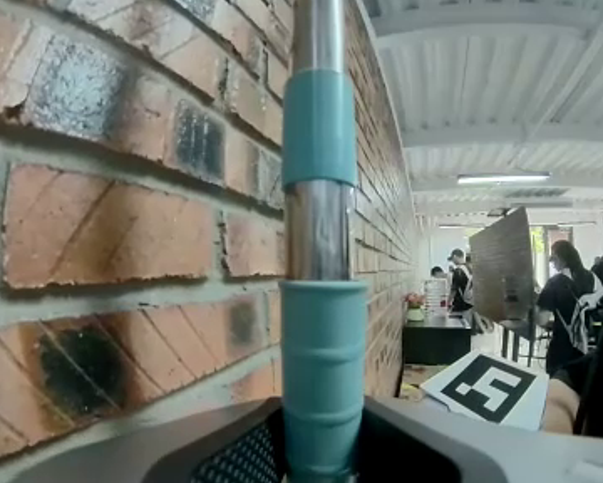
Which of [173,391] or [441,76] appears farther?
[441,76]

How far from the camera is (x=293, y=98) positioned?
0.09m

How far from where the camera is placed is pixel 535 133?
212.6 cm

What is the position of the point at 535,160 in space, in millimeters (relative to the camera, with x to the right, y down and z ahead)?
(3460, -1345, 2903)

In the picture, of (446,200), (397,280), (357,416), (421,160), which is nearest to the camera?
(357,416)

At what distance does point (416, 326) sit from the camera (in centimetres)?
140.1

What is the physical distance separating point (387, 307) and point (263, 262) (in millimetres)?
787

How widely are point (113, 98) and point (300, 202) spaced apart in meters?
0.12

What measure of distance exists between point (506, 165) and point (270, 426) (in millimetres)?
4672

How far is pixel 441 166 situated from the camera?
364.5 centimetres

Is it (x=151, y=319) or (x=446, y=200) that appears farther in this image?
(x=446, y=200)

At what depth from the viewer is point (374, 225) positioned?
688mm

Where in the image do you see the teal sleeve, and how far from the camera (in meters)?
[322,347], 0.072 meters

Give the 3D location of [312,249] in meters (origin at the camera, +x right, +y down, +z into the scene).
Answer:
(0.003, 0.002, 0.077)

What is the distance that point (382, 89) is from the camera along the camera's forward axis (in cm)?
117.3

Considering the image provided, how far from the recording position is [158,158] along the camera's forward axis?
0.430 feet

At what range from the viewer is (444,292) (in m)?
1.97

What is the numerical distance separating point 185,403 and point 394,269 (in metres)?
1.07
